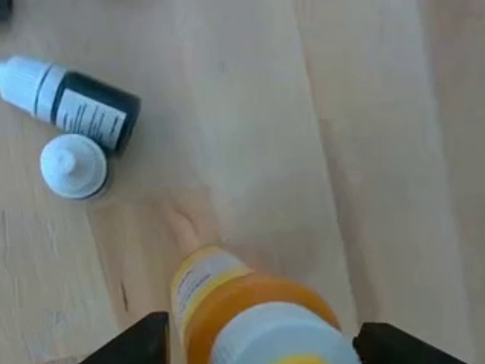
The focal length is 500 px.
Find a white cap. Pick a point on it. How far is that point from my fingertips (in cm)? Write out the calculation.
Where the fingertips would meet: pixel (269, 337), depth ~ 11.0 cm
White cap: pixel (72, 156), depth ~ 12.6 cm
Forward = object depth - fingertip depth = 12.6 - 11.0 = 1.6 cm
Right of the fingertips ~ -4.9 cm
Down from the fingertips ~ -4.4 cm
Distance = sqrt(forward**2 + right**2 + down**2) = sqrt(1.6**2 + (-4.9)**2 + (-4.4)**2) = 6.8 cm
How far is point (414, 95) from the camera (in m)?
0.18
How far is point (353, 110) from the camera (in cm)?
18.0
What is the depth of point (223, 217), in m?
0.18
